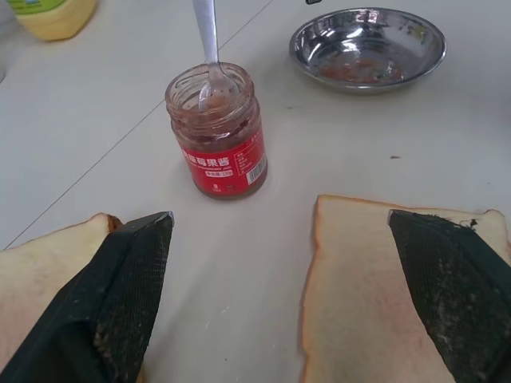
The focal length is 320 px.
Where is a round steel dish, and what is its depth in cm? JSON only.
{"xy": [367, 49], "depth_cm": 32.0}
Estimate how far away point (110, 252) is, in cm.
6.9
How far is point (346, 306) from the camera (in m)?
0.175
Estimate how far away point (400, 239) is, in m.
0.097
